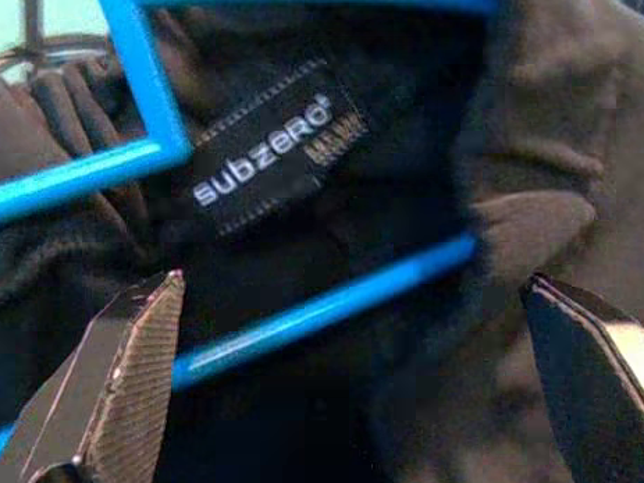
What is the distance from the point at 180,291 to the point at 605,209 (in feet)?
0.293

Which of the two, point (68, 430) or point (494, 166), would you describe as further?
point (494, 166)

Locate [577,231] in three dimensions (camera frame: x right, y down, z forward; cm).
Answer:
(5.2, -0.2, 11.8)

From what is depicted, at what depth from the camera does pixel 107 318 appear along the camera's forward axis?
0.090m

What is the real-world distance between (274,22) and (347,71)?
0.064ft

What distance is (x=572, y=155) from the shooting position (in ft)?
0.374

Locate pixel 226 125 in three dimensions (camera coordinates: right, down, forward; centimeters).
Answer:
(-2.2, -2.7, 13.0)

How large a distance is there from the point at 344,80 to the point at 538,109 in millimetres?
43

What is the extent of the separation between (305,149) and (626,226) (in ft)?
0.238

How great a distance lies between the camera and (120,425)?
7.8cm

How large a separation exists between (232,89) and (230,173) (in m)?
0.020

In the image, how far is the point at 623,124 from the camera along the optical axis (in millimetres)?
135

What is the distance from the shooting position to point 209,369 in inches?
5.34

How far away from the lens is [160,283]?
0.334 feet

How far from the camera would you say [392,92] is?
0.130 metres

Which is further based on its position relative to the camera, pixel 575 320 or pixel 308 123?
pixel 308 123

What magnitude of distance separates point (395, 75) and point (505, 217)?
40 mm

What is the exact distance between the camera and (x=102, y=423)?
0.237 feet

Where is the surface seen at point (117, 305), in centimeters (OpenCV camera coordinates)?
(-3.4, 1.1, 9.3)

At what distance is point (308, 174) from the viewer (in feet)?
0.434

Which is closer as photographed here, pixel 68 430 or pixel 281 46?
pixel 68 430
